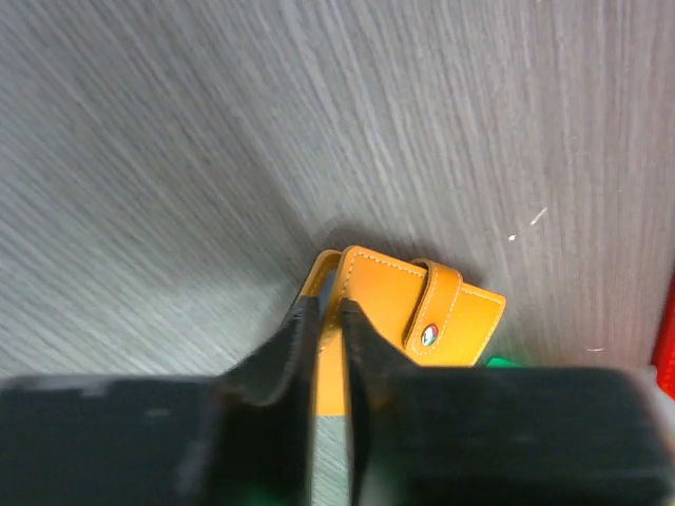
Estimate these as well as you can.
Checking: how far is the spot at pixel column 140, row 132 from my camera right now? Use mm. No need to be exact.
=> 110 mm
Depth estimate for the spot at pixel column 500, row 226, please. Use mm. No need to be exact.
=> 198 mm
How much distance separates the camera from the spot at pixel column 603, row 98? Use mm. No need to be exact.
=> 187 mm
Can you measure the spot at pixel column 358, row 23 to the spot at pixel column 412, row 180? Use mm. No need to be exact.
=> 60 mm
